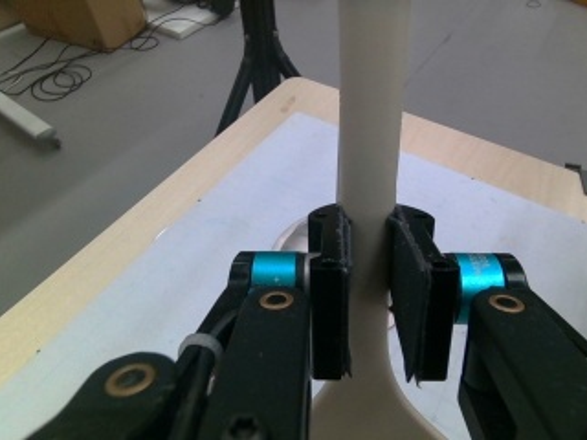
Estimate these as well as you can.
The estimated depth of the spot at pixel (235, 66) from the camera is 1.8 m.
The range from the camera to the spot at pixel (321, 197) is 0.4 m.
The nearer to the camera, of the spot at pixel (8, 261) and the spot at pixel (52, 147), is the spot at pixel (8, 261).
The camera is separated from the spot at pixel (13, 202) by 1.4 m.
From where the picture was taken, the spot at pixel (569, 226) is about 0.4 m away.
